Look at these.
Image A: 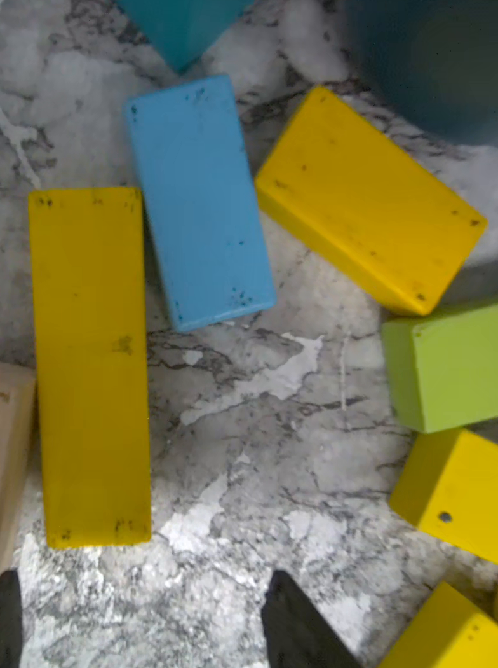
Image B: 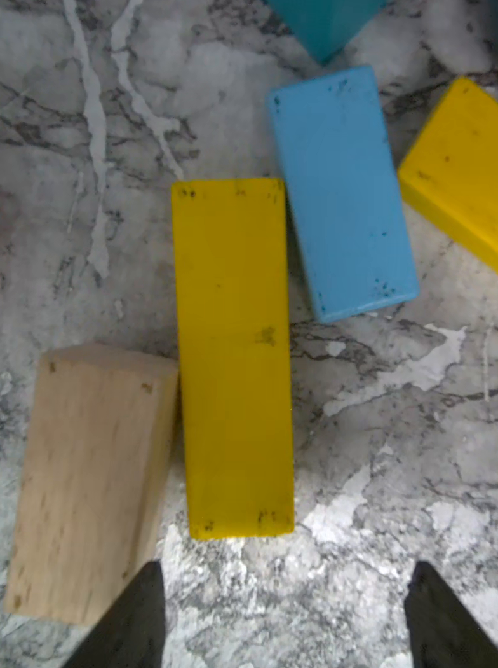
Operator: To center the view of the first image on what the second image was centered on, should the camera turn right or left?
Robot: Left.
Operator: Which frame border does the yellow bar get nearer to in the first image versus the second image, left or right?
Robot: Left.
